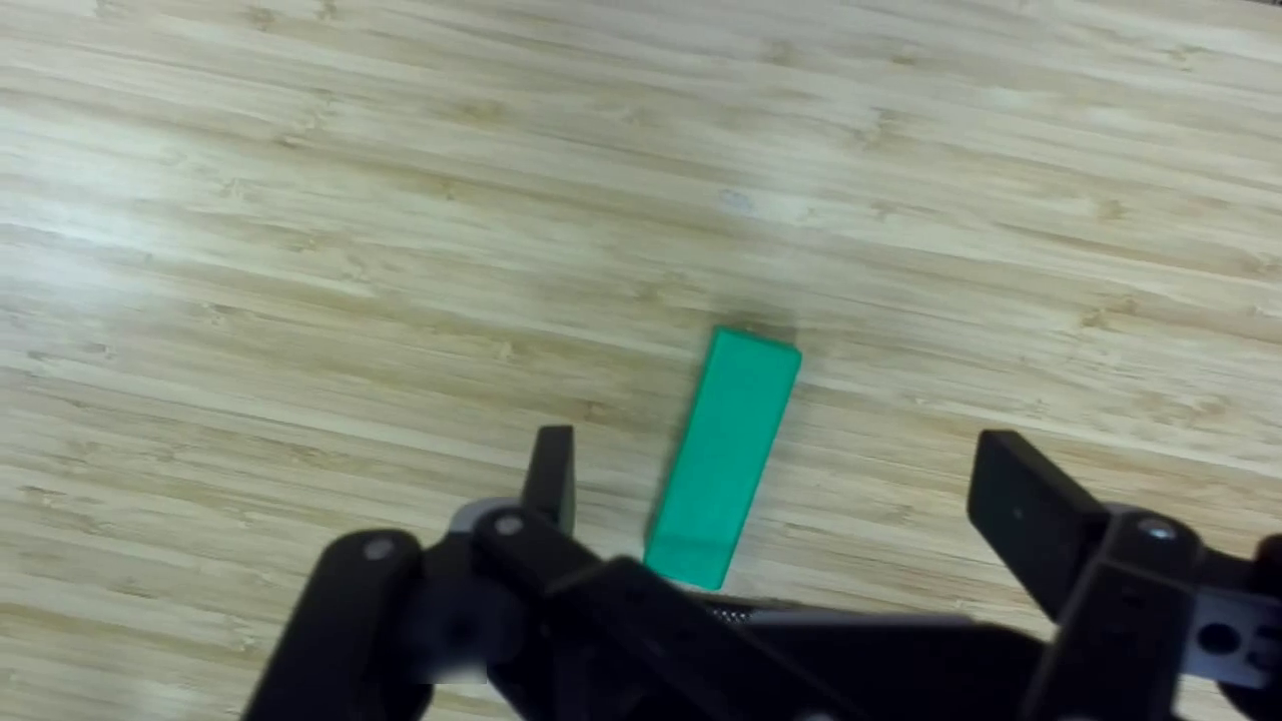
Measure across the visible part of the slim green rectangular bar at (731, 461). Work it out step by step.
Real span ~ 2.8 cm
Edges: (681, 446), (761, 471)
Span in pixels = sqrt((761 - 681)**2 + (471 - 446)**2) = 84 px
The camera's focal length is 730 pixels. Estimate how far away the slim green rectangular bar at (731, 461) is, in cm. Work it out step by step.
Depth = focal length * real span / span in pixels = 730 * 2.8 / 84 = 24.3 cm
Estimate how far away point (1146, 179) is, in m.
0.24
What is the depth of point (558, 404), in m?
0.26
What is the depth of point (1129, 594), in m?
0.09
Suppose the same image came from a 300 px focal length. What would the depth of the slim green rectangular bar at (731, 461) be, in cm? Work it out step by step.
Depth = focal length * real span / span in pixels = 300 * 2.8 / 84 = 10.0 cm
